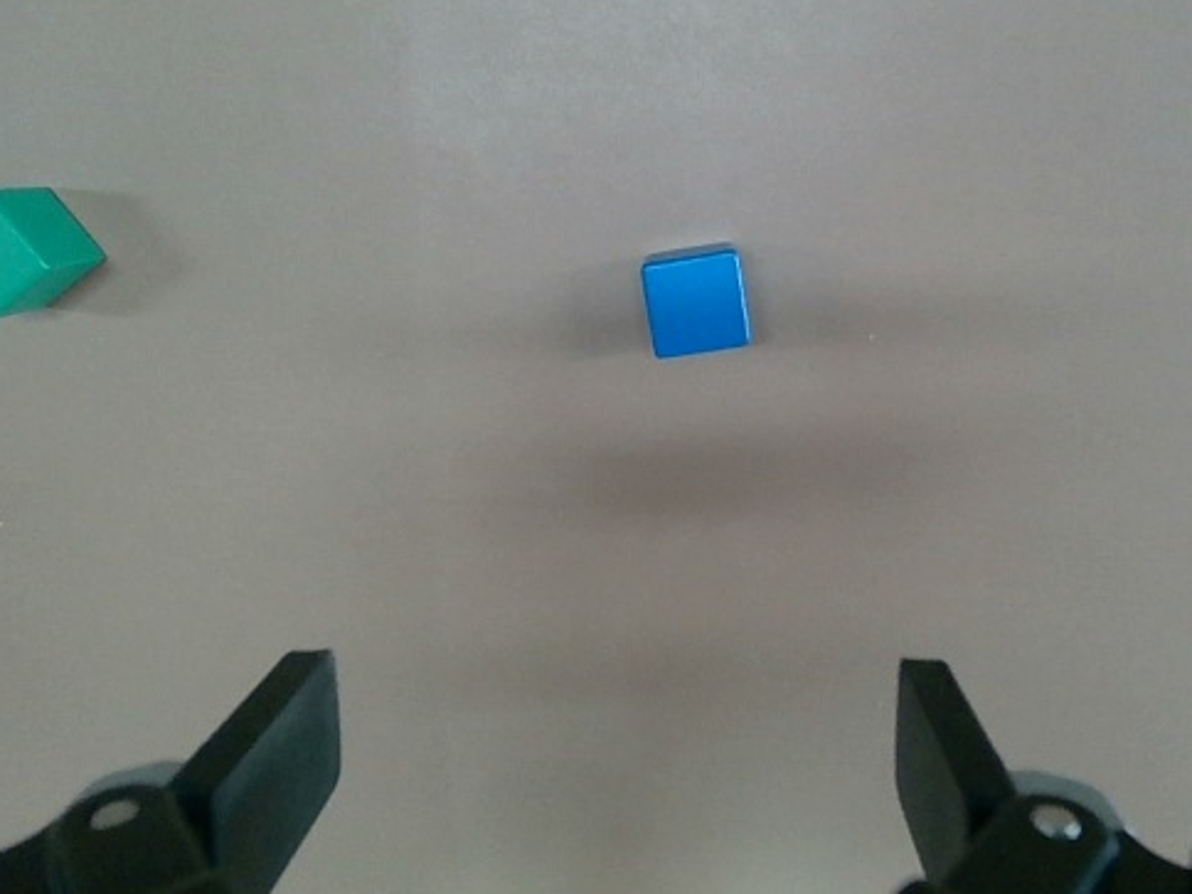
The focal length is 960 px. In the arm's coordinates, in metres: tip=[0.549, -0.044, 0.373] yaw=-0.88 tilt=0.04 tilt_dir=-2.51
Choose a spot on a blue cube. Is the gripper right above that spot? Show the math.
Blue cube: pixel (695, 301)
Where the gripper would land: (662, 347)
Error right in the image ≈ 0.018 m
Error up in the image ≈ 0.023 m
Image right, in the arm's axes = (cos(yaw), sin(yaw)) = (cos(-0.88), sin(-0.88)) = (0.637, -0.771)
Image up, in the arm's axes = (-sin(yaw), cos(yaw)) = (0.771, 0.637)
Move = error right · image right + error up · image up = 0.018 · (0.637, -0.771) + 0.023 · (0.771, 0.637) = (0.029, 0.001) m
Goal = tip + move = (0.549, -0.044) + (0.029, 0.001) = (0.578, -0.043) m
Length of the move = √(0.029² + 0.001²) = 0.029 m
Lined up (within 0.02 m)? 0.029 ≥ 0.02, so no
